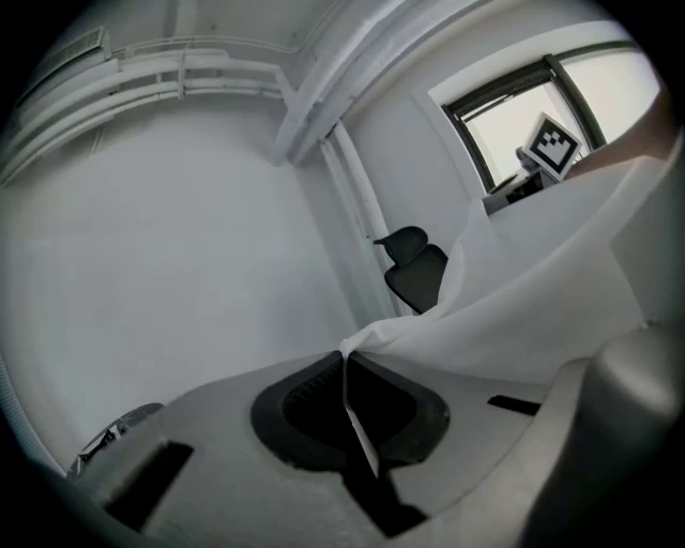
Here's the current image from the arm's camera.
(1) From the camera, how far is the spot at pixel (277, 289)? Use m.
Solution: Relative to the camera, the spot at pixel (277, 289) sits at a depth of 1.116m.
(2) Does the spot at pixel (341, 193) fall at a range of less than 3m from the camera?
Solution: yes
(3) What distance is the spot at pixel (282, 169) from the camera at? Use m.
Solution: The distance between the camera and the spot at pixel (282, 169) comes out to 1.245m.
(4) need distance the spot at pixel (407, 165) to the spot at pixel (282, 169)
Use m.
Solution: The distance of the spot at pixel (407, 165) from the spot at pixel (282, 169) is about 1.041m.
